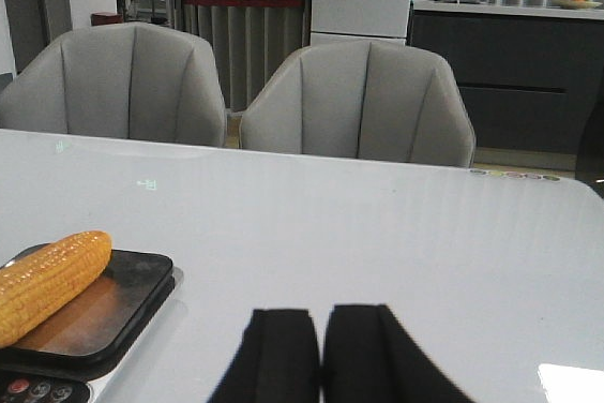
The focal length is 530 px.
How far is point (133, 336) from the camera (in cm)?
37.9
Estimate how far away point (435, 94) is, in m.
1.068
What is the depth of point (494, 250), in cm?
59.3
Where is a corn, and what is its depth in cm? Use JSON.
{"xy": [15, 299], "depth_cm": 34.7}
